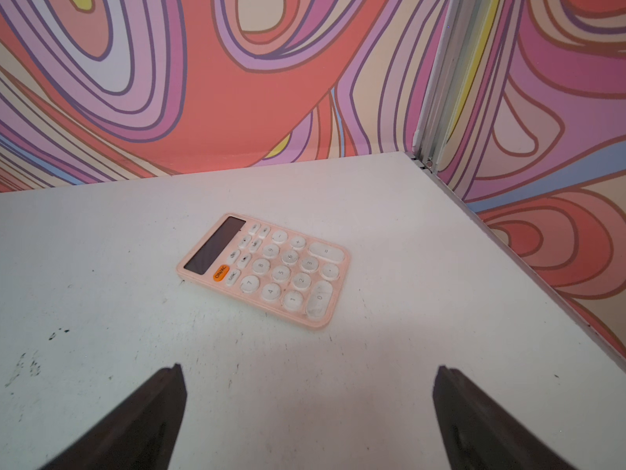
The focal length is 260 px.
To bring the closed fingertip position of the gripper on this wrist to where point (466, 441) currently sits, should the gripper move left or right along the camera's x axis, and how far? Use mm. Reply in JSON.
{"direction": "right", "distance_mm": 45}

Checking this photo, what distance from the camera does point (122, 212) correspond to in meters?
0.316

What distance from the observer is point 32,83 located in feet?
1.039

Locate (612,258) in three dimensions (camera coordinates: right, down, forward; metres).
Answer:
(0.280, 0.021, 0.245)

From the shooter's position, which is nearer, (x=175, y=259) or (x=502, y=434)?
(x=502, y=434)

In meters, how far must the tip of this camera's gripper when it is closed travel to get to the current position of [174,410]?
0.048

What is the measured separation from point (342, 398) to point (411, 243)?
0.163 m

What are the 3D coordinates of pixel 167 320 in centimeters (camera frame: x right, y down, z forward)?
(-11.8, 6.5, 21.4)

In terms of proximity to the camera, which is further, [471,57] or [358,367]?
[471,57]

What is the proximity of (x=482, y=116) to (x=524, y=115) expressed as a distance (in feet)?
0.198

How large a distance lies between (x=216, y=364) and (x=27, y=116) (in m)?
0.400

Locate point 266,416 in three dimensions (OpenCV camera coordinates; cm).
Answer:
(-2.9, 10.6, 16.6)

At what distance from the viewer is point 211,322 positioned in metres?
0.212

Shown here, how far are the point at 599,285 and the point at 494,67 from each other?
0.260m

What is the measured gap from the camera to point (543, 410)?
0.551 feet

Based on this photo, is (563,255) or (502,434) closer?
(502,434)

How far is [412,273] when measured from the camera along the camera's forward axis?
24.8 centimetres

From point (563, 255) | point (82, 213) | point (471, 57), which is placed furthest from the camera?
point (471, 57)

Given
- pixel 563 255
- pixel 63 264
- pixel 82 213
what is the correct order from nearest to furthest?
pixel 63 264 → pixel 563 255 → pixel 82 213

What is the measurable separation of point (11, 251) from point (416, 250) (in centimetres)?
41.5

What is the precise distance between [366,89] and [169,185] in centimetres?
30.7

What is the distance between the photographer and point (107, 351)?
195mm

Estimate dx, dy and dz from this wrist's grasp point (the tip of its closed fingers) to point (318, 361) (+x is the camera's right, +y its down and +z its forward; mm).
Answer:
(3, 34, 95)

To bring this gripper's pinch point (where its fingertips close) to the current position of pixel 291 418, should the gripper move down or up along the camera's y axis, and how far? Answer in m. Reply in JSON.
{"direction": "down", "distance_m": 0.057}

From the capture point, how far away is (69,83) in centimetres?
32.4

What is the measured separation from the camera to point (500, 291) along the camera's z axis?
0.234 metres

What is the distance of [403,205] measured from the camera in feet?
1.066
